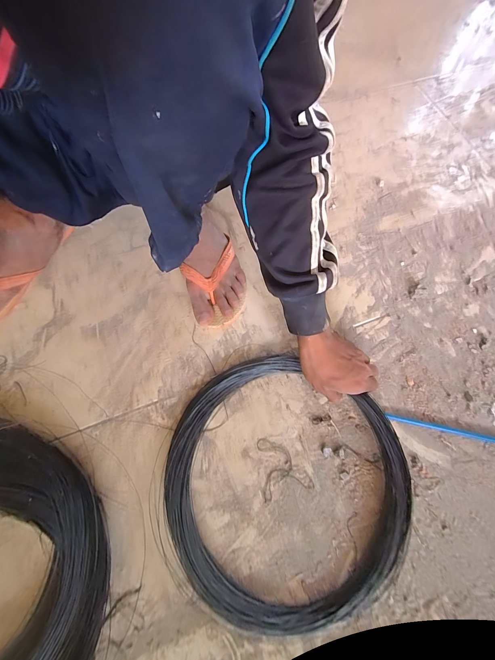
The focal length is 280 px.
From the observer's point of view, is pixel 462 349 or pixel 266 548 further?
pixel 462 349

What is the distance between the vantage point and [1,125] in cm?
23.8

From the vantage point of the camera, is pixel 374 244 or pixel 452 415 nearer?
pixel 452 415

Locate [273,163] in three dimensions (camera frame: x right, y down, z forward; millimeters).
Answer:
(25, -160, 269)

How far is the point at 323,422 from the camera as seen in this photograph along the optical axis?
0.386 metres

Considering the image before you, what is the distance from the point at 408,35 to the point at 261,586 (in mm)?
1207

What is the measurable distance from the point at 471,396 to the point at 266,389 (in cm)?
29.9

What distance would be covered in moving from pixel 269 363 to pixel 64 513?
296 mm

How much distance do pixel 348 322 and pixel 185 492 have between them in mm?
333

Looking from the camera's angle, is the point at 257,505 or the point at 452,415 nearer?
the point at 257,505

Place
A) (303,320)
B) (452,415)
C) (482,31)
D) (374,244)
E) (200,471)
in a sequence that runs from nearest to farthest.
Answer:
(303,320) → (200,471) → (452,415) → (374,244) → (482,31)

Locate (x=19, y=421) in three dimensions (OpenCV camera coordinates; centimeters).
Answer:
(-29.7, 11.9, 36.2)

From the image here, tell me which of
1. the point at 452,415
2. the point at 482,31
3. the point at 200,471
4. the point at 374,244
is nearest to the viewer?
the point at 200,471

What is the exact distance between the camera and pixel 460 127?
612mm

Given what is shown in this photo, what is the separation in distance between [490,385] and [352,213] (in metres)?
0.363

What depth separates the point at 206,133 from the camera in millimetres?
155

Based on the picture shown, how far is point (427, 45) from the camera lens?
2.359ft

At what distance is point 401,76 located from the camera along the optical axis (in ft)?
2.203

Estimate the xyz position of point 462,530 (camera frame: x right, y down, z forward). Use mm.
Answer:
(264, 247, 342)

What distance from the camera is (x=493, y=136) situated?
24.04 inches

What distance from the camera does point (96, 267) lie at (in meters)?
0.463

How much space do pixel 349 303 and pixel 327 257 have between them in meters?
0.168

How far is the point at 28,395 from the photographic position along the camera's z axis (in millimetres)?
381
